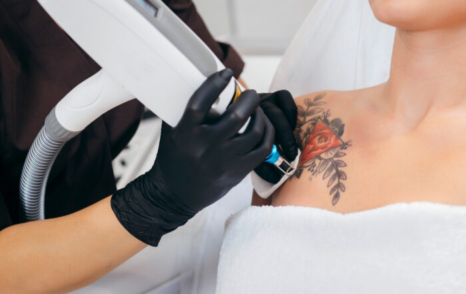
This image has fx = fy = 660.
**Question:** What distance separates the metal nozzle at (279, 162) from the coiled hose at (37, 175)?
**Answer:** 26.8 centimeters

**Question:** Not the length, the width: how wide is the metal nozzle at (279, 162)?
**Answer:** 1.1 centimeters

**Question:** Estimate the coiled hose at (37, 175)'s real width, not how big it looks in the image.
**Answer:** 2.9 centimeters

**Question:** What would you say the width of the black nitrile glove at (195, 163) is?
**Answer:** 8.6 centimeters

**Question:** So which is further, the coiled hose at (37, 175) or the black nitrile glove at (195, 163)?
**Answer:** the coiled hose

**Question:** Checking: how far is the metal nozzle at (279, 162) from my camera right now?
**Answer:** 67.0 centimeters

